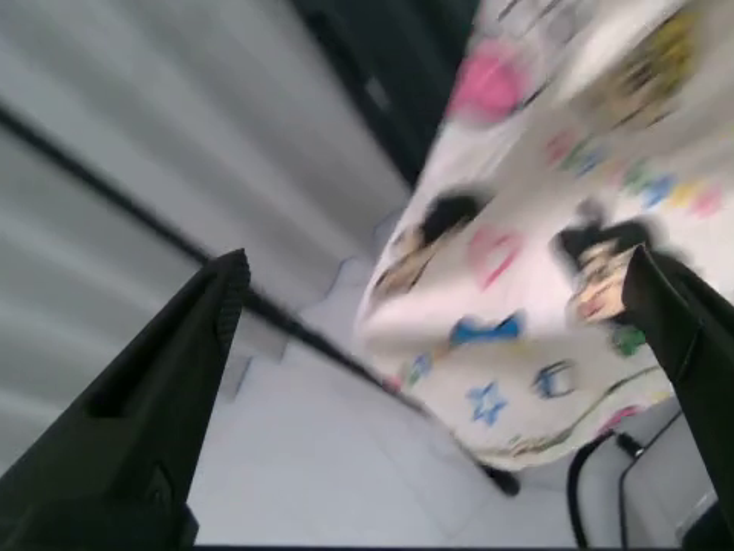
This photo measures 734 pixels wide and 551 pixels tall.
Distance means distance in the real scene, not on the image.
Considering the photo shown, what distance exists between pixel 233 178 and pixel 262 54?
298 mm

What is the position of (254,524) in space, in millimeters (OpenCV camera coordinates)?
(-290, 649, 1307)

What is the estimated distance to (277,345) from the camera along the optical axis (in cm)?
153.6

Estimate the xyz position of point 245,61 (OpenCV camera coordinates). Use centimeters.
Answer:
(-27.1, -48.1, 113.7)

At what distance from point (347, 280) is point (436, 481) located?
2.198 feet

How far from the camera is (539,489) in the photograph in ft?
3.207

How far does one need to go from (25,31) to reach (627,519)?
127.2cm

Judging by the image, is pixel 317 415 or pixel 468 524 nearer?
pixel 468 524

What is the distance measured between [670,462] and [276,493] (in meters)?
0.976

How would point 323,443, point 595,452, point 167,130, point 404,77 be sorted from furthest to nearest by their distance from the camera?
point 323,443, point 167,130, point 595,452, point 404,77

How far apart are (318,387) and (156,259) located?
1.790ft

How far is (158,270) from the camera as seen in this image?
49.83 inches

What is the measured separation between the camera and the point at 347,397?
4.412 ft

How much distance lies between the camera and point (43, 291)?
113.4 centimetres

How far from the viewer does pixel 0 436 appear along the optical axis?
4.031 ft

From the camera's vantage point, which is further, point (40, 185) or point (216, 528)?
point (216, 528)

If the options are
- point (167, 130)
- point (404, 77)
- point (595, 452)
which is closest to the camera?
point (404, 77)

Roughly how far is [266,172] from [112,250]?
15.82 inches

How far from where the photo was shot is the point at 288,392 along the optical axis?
4.809ft

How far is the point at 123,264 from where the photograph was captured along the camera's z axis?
1202mm

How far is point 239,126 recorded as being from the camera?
117.7 cm

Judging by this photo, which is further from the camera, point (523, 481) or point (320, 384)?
point (320, 384)

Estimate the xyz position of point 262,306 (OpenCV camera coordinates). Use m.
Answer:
(-0.141, 0.043, 0.690)
